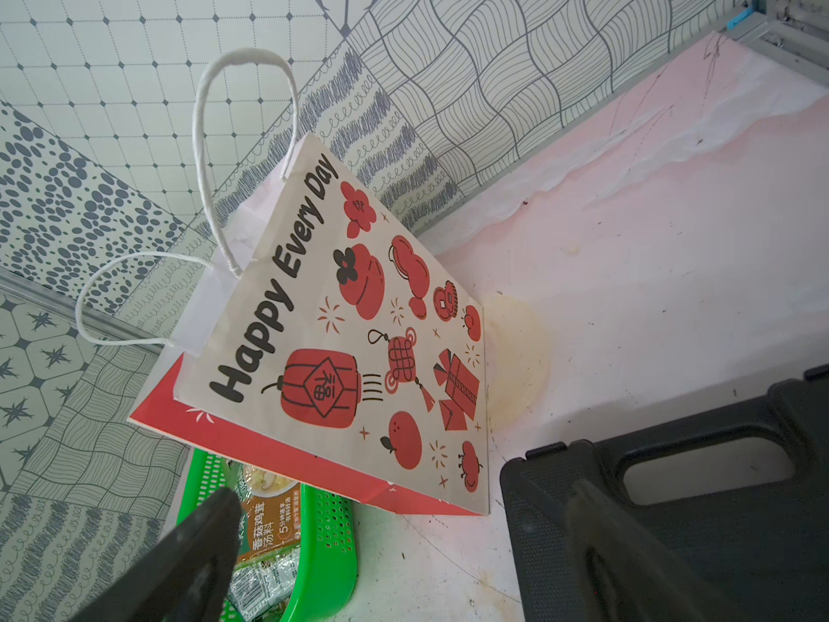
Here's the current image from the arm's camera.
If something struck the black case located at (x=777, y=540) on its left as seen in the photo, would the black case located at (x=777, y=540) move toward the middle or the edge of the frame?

the edge

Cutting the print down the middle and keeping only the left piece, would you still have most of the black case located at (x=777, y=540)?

no

